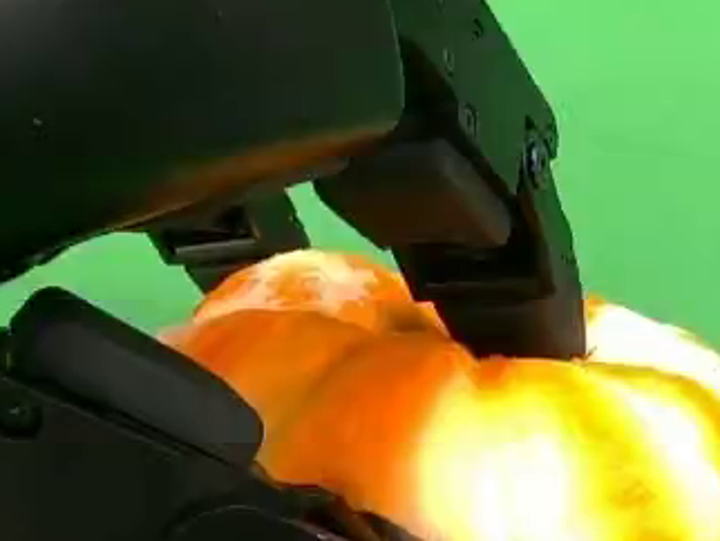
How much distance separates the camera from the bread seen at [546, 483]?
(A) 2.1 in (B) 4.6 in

(B)

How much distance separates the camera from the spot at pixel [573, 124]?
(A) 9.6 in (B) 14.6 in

(A)

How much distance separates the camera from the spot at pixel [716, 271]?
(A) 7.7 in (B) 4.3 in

(A)

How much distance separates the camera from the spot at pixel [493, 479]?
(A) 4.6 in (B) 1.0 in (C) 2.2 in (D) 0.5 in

(A)

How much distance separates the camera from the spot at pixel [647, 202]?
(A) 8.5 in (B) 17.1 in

(A)

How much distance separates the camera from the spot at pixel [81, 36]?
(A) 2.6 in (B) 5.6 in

(A)

